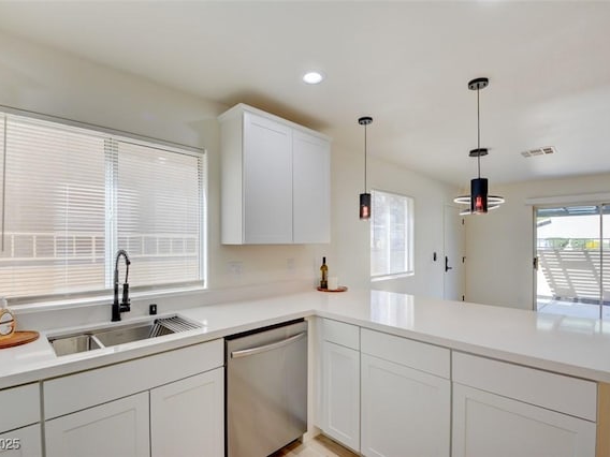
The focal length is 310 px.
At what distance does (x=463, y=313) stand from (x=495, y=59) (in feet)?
5.02

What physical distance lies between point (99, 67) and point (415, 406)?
2.65 metres

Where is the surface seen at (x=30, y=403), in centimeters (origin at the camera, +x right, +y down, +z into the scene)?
(-102, 65, 114)

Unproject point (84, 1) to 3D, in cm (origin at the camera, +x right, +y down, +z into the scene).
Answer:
(-99, -102, 137)

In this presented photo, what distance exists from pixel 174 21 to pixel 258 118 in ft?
2.65

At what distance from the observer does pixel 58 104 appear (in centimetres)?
171

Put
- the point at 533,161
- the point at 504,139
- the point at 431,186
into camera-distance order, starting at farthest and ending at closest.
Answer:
1. the point at 431,186
2. the point at 533,161
3. the point at 504,139

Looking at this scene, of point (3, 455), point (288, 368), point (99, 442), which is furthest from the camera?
point (288, 368)

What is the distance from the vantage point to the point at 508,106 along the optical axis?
7.97 ft

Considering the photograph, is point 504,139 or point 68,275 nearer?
point 68,275

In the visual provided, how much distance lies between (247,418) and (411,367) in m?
0.97

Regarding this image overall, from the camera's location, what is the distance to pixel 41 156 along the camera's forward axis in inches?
66.2

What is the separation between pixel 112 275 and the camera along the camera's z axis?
1894 millimetres

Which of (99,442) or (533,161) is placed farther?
(533,161)

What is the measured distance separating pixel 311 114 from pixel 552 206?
198 inches

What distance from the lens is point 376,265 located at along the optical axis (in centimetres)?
393

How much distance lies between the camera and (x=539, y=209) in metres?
5.48

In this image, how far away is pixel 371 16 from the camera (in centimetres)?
146

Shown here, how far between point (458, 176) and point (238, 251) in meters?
4.03

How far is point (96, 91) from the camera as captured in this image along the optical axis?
1.83 m

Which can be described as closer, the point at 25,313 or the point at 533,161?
the point at 25,313

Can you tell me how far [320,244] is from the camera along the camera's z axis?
2.93m

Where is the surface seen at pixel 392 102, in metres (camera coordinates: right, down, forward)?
(0.67, -0.97, 2.38)
